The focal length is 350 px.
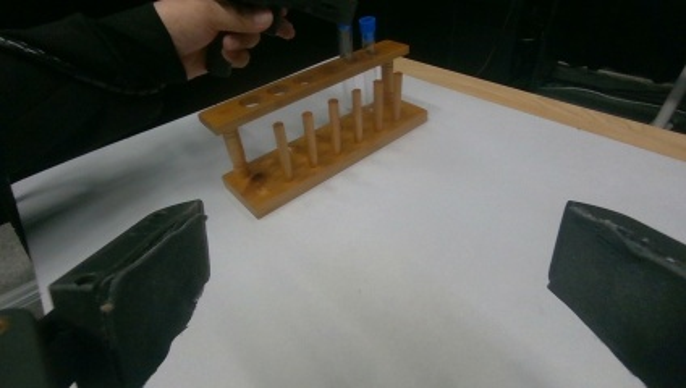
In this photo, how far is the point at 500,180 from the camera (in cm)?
33.4

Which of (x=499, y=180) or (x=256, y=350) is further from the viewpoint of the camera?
(x=499, y=180)

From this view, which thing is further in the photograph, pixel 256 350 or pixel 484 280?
pixel 484 280

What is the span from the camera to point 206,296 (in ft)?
0.85

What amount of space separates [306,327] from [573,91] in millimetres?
1942

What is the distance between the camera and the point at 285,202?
1.085 feet

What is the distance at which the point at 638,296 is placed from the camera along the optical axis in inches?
2.63

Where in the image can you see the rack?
[314,122]

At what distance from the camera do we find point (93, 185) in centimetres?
38.0

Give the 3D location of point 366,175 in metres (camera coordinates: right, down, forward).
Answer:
(0.025, -0.020, 0.356)

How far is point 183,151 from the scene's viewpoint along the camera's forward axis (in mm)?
419

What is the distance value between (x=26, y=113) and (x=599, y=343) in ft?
1.41

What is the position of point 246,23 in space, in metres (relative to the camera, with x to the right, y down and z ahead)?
(-0.081, -0.146, 0.297)

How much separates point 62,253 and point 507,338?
1.186 feet

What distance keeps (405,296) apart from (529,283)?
0.09 m

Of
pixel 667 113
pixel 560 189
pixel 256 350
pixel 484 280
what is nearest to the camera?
pixel 256 350

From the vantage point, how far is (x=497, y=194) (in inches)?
12.59

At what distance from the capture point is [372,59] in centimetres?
37.2
